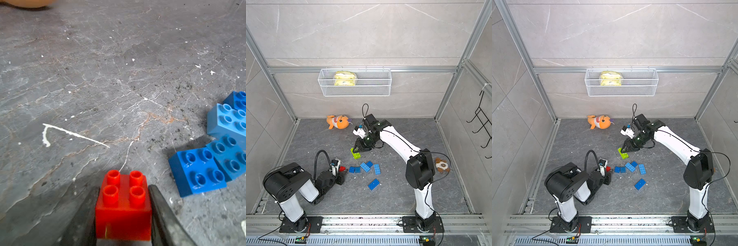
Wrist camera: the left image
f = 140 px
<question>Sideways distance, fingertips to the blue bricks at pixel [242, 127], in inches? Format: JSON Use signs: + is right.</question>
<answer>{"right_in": 4.7}</answer>
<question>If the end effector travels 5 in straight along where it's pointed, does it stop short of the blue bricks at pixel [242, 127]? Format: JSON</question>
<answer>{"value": false}</answer>
